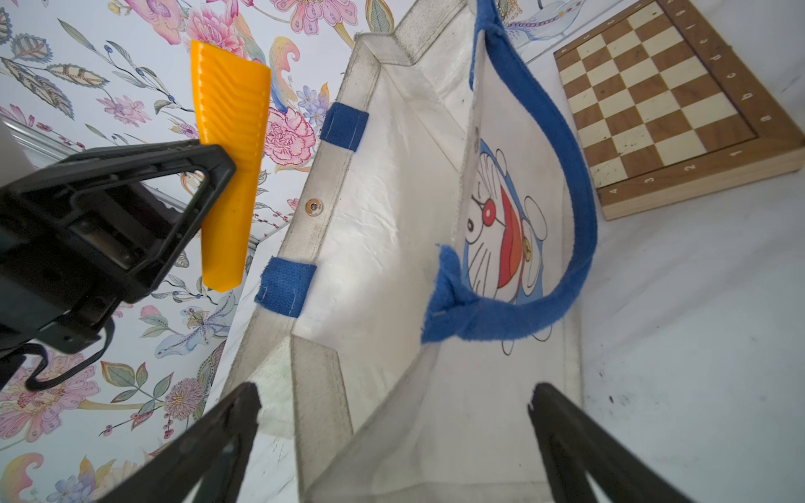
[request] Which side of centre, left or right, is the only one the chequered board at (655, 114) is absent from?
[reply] Left
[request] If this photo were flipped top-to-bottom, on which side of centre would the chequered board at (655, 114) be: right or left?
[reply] Right
